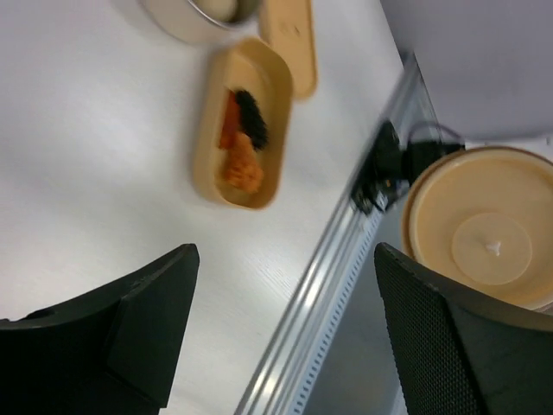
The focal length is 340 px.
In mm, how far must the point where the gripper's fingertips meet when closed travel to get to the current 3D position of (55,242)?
226

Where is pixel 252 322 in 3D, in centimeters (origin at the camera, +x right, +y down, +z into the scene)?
(-3.7, 15.0, 44.3)

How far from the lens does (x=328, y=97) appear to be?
0.541 metres

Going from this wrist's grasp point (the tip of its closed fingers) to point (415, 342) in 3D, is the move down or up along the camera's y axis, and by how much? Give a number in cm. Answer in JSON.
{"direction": "down", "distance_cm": 2.2}

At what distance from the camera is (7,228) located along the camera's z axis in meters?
0.253

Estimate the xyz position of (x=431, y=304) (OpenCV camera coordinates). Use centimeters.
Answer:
(4.0, 2.6, 8.9)

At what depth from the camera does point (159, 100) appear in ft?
1.100

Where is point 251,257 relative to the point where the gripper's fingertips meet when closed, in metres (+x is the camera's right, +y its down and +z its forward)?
(-0.038, 0.044, 0.287)

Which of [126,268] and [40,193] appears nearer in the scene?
[40,193]

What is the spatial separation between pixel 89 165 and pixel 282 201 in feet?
0.819

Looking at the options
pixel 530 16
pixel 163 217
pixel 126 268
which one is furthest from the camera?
pixel 530 16

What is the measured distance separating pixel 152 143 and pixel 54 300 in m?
0.163

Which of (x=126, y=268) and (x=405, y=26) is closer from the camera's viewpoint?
(x=126, y=268)

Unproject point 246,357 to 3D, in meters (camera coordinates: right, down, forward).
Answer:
(-0.045, 0.195, 0.438)

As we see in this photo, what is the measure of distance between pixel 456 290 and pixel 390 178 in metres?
0.568

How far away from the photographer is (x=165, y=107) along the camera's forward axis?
1.117 ft

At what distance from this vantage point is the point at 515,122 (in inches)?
31.56

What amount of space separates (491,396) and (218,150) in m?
0.351

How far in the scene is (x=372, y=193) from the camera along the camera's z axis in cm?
64.2

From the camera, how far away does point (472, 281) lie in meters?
0.239

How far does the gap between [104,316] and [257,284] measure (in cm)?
37.6

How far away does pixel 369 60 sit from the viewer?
628 millimetres

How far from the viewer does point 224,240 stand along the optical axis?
1.322ft

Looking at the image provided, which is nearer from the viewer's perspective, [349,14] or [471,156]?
[471,156]

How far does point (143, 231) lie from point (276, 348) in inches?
10.39

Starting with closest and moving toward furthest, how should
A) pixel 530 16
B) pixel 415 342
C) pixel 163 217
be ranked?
pixel 415 342
pixel 163 217
pixel 530 16

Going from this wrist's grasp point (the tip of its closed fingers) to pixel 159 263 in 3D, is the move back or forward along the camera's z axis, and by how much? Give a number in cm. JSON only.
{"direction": "back", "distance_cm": 3.2}
